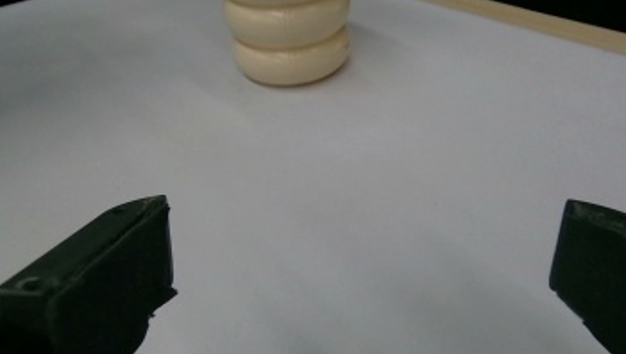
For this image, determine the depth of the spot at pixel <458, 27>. 37.7 cm
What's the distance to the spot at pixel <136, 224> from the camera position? 7.6 cm
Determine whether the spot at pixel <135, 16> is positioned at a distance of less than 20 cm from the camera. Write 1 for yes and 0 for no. 0
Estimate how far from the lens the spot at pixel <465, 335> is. 16.7 cm
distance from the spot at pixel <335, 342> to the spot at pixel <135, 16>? 45.4 cm
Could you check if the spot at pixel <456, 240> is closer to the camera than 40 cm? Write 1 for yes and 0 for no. 1
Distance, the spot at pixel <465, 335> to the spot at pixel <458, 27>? 31.0 cm
